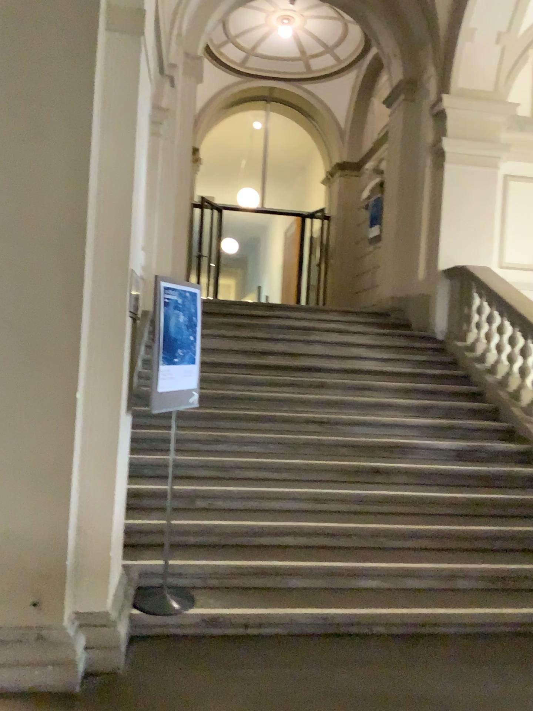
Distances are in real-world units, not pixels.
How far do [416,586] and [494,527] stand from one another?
0.89m

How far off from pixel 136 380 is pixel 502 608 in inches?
101

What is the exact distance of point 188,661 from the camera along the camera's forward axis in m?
2.95

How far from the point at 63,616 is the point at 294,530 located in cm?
167

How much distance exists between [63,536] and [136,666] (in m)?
0.77

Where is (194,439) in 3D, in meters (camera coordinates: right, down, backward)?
(-0.57, 0.73, -4.73)

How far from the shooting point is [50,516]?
2.71 metres

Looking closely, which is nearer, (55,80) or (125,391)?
(55,80)

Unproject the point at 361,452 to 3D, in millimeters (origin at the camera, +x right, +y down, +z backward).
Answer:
(791, 869, -4883)

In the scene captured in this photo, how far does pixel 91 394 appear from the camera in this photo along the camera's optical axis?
9.46 ft

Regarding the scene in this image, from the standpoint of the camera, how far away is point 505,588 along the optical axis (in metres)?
3.69

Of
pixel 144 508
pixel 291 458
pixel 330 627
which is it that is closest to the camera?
pixel 330 627

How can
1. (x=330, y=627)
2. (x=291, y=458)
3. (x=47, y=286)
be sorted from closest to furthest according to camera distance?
(x=47, y=286)
(x=330, y=627)
(x=291, y=458)

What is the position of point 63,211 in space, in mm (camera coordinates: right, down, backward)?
(-932, -632, -2727)

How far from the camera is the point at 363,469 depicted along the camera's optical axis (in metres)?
4.68

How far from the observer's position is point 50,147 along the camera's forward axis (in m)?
2.72

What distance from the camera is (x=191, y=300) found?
344 centimetres

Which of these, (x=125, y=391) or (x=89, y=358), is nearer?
(x=89, y=358)

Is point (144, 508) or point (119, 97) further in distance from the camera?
point (144, 508)

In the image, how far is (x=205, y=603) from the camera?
3344 mm

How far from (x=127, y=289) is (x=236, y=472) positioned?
195 cm

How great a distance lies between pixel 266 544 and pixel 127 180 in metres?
2.42

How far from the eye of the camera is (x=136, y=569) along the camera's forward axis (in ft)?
11.6
